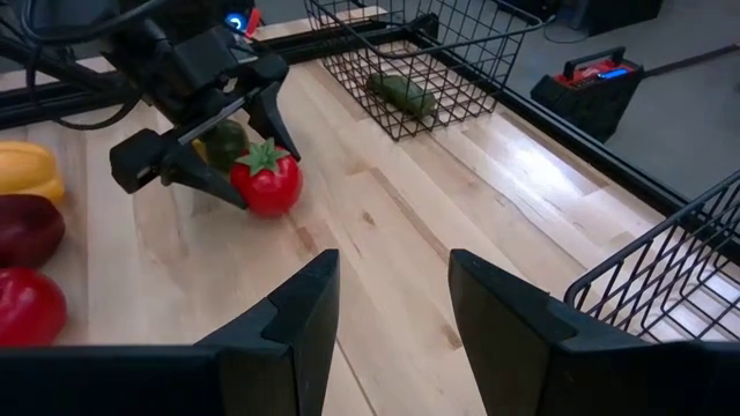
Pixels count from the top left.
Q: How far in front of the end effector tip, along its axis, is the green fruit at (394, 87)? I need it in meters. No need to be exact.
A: The remaining forward travel before the fingers are even with the green fruit at (394, 87) is 0.44 m.
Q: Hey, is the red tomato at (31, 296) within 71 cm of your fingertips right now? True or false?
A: True
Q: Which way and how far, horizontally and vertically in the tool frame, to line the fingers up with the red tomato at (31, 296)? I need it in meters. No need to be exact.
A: To line the gripper up with the red tomato at (31, 296) in its own frame, it should move 0.25 m to the left and 0.10 m down.
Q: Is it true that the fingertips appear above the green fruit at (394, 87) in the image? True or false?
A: False.
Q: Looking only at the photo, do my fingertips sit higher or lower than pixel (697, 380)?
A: In the photo, the fingertips appear higher than pixel (697, 380).
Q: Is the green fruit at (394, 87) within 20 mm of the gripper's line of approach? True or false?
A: False
